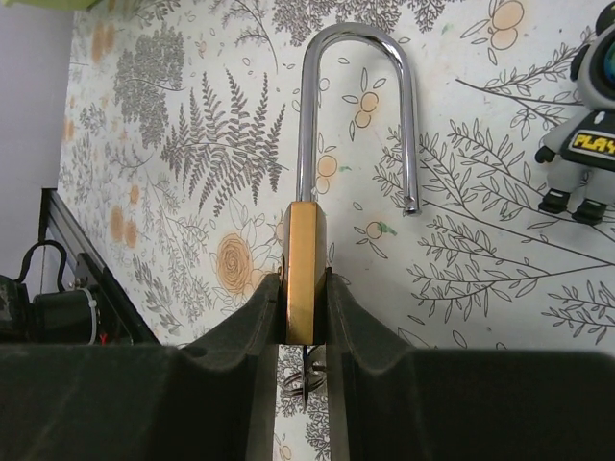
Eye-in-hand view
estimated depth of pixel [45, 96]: 55.7 cm.
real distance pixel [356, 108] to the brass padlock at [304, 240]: 8.8 cm.
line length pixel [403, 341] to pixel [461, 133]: 9.3 cm.
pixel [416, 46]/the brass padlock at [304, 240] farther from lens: Pixel [416, 46].
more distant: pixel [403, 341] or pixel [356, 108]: Pixel [356, 108].
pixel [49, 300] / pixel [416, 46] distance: 41.5 cm.
